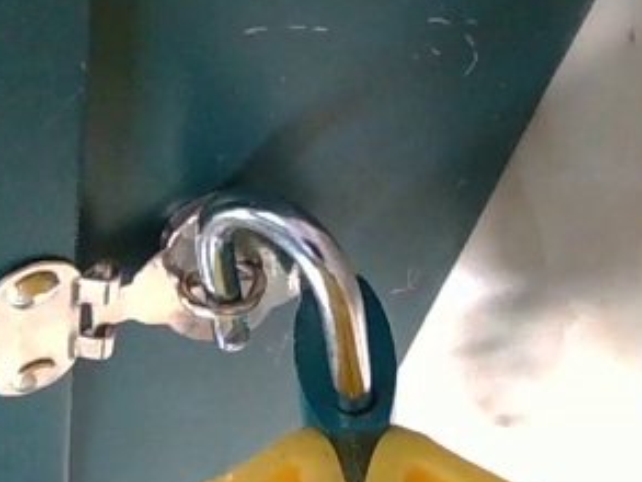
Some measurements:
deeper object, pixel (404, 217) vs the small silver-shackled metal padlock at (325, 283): Pixel (404, 217).
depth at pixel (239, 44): 78 millimeters.
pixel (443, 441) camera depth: 151 millimeters.
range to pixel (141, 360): 111 millimeters.
